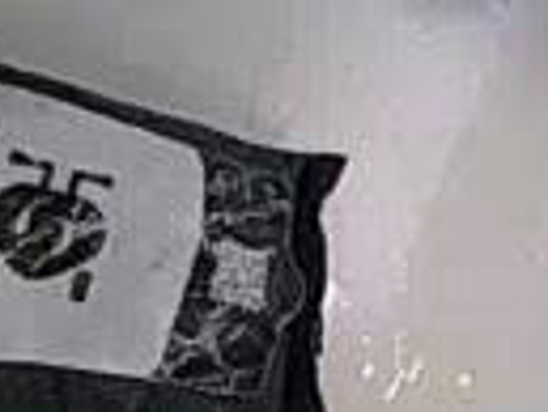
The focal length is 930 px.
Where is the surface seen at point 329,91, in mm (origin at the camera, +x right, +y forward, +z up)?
(17, 270, 33)

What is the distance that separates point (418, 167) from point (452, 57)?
0.130 feet

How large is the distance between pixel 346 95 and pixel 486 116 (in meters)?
0.059

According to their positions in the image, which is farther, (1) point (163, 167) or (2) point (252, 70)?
(2) point (252, 70)

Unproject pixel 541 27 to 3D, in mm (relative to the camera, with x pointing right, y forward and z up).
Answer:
(96, 321, 64)

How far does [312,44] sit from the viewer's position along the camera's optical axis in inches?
10.52

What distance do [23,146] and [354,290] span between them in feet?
0.374

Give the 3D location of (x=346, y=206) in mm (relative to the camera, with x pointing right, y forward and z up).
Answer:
(22, 272, 0)

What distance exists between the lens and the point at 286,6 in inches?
10.34

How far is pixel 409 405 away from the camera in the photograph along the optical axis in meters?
0.283

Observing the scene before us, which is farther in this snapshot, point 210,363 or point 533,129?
point 533,129

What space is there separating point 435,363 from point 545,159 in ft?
0.285

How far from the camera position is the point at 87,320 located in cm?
20.4

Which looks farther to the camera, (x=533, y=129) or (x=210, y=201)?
(x=533, y=129)

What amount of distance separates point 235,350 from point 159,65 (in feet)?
0.247

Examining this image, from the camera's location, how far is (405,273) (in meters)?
0.283

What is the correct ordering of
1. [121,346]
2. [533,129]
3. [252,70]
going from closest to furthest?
[121,346]
[252,70]
[533,129]

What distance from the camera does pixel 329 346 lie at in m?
0.267

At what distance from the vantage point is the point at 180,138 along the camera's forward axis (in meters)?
0.219

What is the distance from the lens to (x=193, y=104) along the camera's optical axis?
245mm

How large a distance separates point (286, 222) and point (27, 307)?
2.58 inches

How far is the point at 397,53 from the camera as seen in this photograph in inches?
11.20

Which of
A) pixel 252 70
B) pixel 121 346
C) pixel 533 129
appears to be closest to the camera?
pixel 121 346
